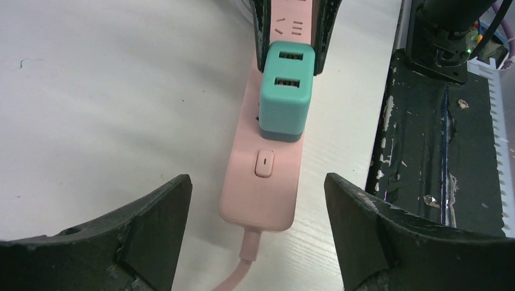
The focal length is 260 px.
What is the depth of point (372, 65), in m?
0.291
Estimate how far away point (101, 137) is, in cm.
20.1
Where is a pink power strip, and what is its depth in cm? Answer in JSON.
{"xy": [261, 194], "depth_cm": 14.8}
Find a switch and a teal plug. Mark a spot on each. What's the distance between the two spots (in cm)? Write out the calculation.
Switch: at (265, 163), depth ≈ 15.3 cm
Teal plug: at (283, 91), depth ≈ 13.0 cm
Gap in the image plane ≈ 3.9 cm
Depth gap = 15.3 - 13.0 = 2.3 cm
Distance = √(gap in the image plane² + depth gap²) = √(3.9² + 2.3²) = 4.5 cm
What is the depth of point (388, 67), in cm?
29.9
